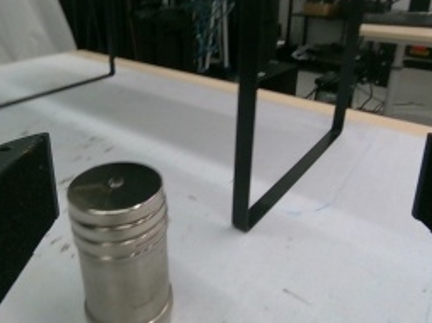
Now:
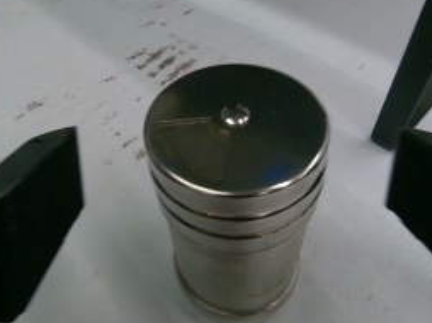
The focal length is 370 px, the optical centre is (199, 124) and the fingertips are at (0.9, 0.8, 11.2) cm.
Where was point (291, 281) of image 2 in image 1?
[165, 307]
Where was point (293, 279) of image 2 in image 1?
[167, 306]
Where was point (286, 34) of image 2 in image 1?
[180, 162]
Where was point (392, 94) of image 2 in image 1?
[235, 189]
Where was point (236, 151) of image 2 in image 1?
[114, 195]
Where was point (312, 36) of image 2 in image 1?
[198, 163]
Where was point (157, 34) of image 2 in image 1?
[83, 166]
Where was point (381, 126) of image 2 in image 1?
[235, 213]
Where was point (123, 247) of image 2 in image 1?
[46, 312]
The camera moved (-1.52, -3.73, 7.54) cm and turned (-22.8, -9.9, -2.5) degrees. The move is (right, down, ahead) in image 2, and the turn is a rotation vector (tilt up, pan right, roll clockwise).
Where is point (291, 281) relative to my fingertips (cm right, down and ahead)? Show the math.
Same point in image 1: (165, 307)
Lens distortion: small
With the camera's turn undone = (165, 307) rotated by (22.8, 9.9, 2.5) degrees = (226, 146)
Parallax in y = 146 − 281 = -135 px
Pixels from centre = 146 − 124 = 22 px
Depth = (focal length × move down − pixels from centre × move ahead) / parallax = (370 × (-3.73) − 22 × 7.54) / (-135) = (-1380.1 − 165.88) / (-135) = -1545.98 / (-135) = 11.5 cm
Right of the camera = (x − centre x) × depth / focal length = (291 − 199) × 11.5 / 370 = 2.9 cm
Down from the camera = (y − centre y) × depth / focal length = (281 − 124) × 11.5 / 370 = 4.9 cm
From the fingertips = (right, down, depth) − fingertips = (2.9, 4.9, 11.5) − (0.9, 0.8, 11.2) = (2.0, 4.1, 0.3) cm
Between the fingers? no
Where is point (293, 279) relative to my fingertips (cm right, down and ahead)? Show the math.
Same point in image 1: (167, 306)
Lens distortion: small
With the camera's turn undone = (167, 306) rotated by (22.8, 9.9, 2.5) degrees = (228, 146)
Parallax in y = 146 − 279 = -133 px
Pixels from centre = 146 − 124 = 22 px
Depth = (focal length × move down − pixels from centre × move ahead) / parallax = (370 × (-3.73) − 22 × 7.54) / (-133) = (-1380.1 − 165.88) / (-133) = -1545.98 / (-133) = 11.6 cm
Right of the camera = (x − centre x) × depth / focal length = (293 − 199) × 11.6 / 370 = 2.9 cm
Down from the camera = (y − centre y) × depth / focal length = (279 − 124) × 11.6 / 370 = 4.9 cm
From the fingertips = (right, down, depth) − fingertips = (2.9, 4.9, 11.6) − (0.9, 0.8, 11.2) = (2.0, 4.1, 0.4) cm
Between the fingers? no
